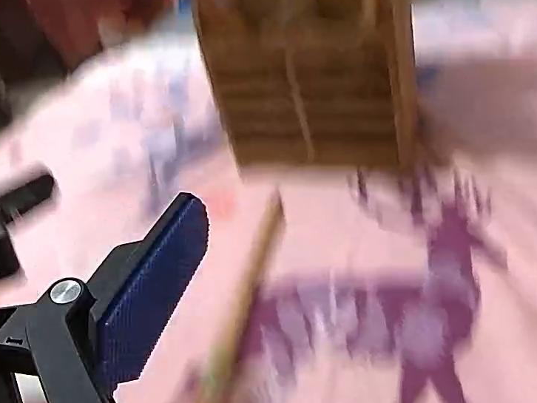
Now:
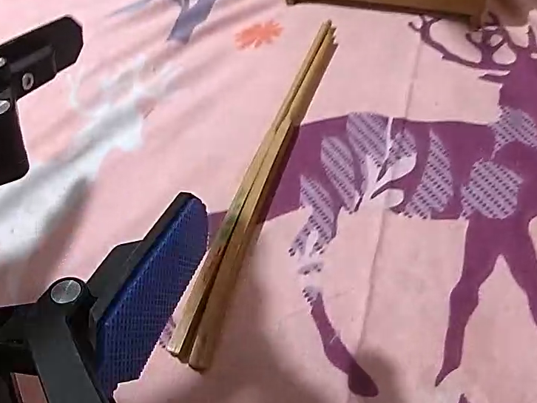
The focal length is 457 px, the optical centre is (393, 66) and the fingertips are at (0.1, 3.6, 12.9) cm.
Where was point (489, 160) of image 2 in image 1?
[419, 308]
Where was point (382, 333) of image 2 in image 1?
out of view
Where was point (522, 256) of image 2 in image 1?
[450, 389]
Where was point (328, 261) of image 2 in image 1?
[289, 401]
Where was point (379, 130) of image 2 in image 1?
[324, 292]
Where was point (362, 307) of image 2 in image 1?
out of view
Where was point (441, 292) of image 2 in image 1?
out of view
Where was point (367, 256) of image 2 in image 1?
[321, 395]
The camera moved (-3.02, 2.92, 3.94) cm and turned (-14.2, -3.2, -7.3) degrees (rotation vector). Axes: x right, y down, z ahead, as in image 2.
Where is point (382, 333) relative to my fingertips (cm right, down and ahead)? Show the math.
Same point in image 1: out of view, so can't triangulate
Estimated depth ~ 14.5 cm
Right of the camera ~ -0.4 cm
Down from the camera ~ 9.7 cm
From the fingertips = (right, down, depth) - fingertips = (-0.4, 9.7, 14.5) - (0.1, 3.6, 12.9) = (-0.5, 6.1, 1.6) cm
Between the fingers? no
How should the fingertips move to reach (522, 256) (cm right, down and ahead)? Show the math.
Same point in image 1: (450, 389)
Lens distortion: too large to triangulate
Estimated depth ~ 16.4 cm
Right of the camera ~ 5.1 cm
Down from the camera ~ 7.5 cm
From the fingertips = (right, down, depth) - fingertips = (5.1, 7.5, 16.4) - (0.1, 3.6, 12.9) = (5.0, 3.9, 3.5) cm
Between the fingers? no
